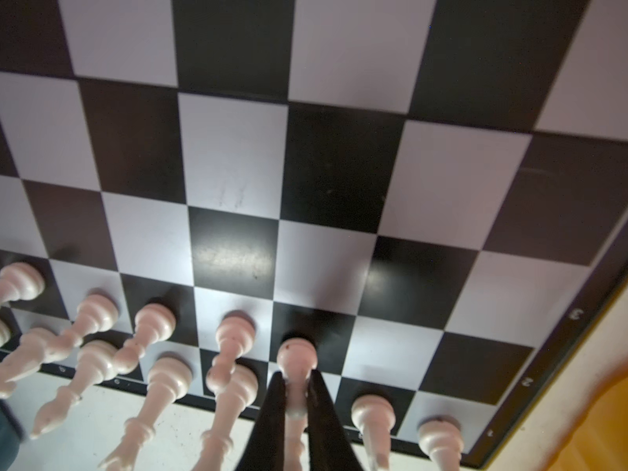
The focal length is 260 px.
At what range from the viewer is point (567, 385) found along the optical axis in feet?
0.414

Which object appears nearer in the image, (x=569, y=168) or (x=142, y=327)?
(x=569, y=168)

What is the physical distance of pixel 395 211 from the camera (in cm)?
8.2

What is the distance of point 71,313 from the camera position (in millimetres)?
112

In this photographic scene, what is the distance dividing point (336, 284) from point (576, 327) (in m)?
0.081

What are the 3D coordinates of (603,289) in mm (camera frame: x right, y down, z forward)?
(89, 15, 88)

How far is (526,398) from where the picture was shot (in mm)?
110

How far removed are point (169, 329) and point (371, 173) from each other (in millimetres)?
96

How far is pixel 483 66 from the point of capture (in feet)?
0.217

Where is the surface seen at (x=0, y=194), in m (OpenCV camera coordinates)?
(-0.118, -0.014, 0.090)

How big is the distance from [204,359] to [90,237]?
0.219ft

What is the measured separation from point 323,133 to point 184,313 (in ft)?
0.282

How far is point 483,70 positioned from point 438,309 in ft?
0.224

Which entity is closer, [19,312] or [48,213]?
[48,213]

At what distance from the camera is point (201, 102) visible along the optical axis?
0.239ft

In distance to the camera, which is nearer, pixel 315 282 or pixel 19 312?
pixel 315 282

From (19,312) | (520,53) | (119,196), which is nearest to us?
(520,53)

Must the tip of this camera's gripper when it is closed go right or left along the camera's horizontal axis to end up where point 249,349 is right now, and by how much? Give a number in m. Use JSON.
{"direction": "left", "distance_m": 0.018}

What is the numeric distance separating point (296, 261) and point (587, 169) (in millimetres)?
83

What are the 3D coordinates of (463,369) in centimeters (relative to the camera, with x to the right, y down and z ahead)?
(5.7, 4.8, 10.6)

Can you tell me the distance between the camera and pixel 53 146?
0.266 feet

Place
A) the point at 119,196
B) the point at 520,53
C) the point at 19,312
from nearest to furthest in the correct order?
the point at 520,53
the point at 119,196
the point at 19,312

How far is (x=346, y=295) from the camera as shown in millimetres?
96

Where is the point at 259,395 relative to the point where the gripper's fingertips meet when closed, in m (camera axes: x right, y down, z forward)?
(-0.018, 0.020, 0.029)

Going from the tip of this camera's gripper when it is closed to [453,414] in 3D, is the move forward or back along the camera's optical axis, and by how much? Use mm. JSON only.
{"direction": "forward", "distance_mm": 23}

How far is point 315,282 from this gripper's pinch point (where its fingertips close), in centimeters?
3.5

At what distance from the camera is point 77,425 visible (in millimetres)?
187
